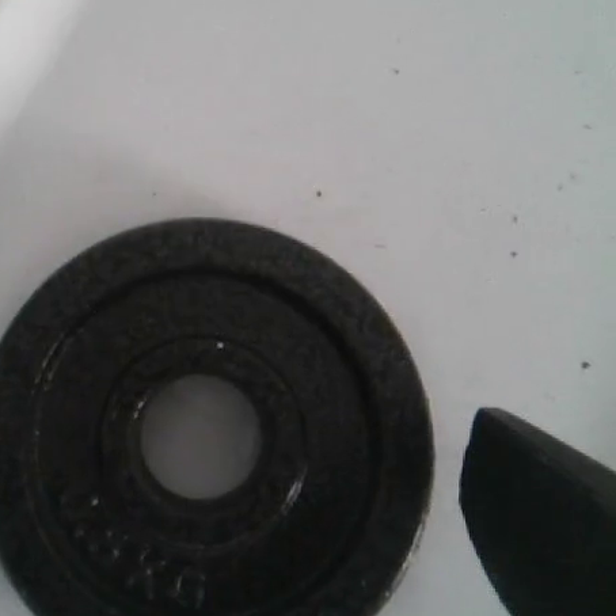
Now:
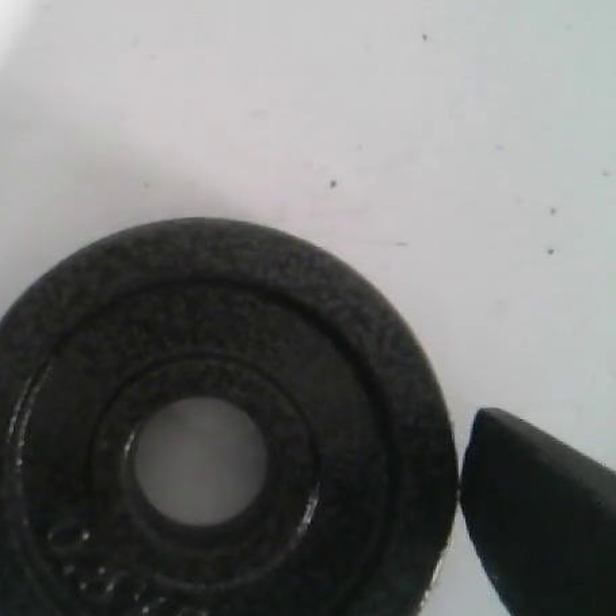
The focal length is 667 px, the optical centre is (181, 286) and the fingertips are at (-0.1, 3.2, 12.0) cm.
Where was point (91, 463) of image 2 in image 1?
[101, 433]
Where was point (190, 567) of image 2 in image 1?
[191, 530]
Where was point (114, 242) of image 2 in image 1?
[126, 236]
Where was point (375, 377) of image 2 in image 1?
[356, 356]
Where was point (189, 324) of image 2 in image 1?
[191, 310]
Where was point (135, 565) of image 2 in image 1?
[139, 529]
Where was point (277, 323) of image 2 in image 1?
[269, 310]
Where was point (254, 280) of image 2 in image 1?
[249, 270]
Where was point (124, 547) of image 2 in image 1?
[130, 510]
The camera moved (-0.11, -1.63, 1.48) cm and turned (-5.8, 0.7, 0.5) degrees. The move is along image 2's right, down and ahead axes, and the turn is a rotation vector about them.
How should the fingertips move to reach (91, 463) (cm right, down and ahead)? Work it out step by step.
Match in image 1: (101, 433)
Lens distortion: small
Corrected for the turn = (101, 433) rotated by (5.8, -0.7, -0.5) degrees = (95, 364)
Shift in y = 364 - 463 = -99 px
Pixels from centre = 364 - 286 = 78 px
Depth = (focal length * move down - pixels from centre * move ahead) / shift = (667 * (-1.63) - 78 * 1.48) / (-99) = (-1087.21 - 115.44) / (-99) = -1202.65 / (-99) = 12.1 cm
Right of the camera = (x - centre x) * depth / focal length = (91 - 181) * 12.1 / 667 = -1.6 cm
Down from the camera = (y - centre y) * depth / focal length = (463 - 286) * 12.1 / 667 = 3.2 cm
From the fingertips = (right, down, depth) - fingertips = (-1.6, 3.2, 12.1) - (-0.1, 3.2, 12.0) = (-1.5, 0.0, 0.1) cm
Would the fingertips close on that exact spot? yes
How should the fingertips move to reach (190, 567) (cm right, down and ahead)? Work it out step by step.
Match in image 1: (191, 530)
Lens distortion: small
Corrected for the turn = (191, 530) rotated by (5.8, -0.7, -0.5) degrees = (184, 456)
Shift in y = 456 - 567 = -111 px
Pixels from centre = 456 - 286 = 170 px
Depth = (focal length * move down - pixels from centre * move ahead) / shift = (667 * (-1.63) - 170 * 1.48) / (-111) = (-1087.21 - 251.6) / (-111) = -1338.81 / (-111) = 12.1 cm
Right of the camera = (x - centre x) * depth / focal length = (190 - 181) * 12.1 / 667 = 0.2 cm
Down from the camera = (y - centre y) * depth / focal length = (567 - 286) * 12.1 / 667 = 5.1 cm
From the fingertips = (right, down, depth) - fingertips = (0.2, 5.1, 12.1) - (-0.1, 3.2, 12.0) = (0.3, 1.9, 0.1) cm
Would the fingertips close on that exact spot? maybe
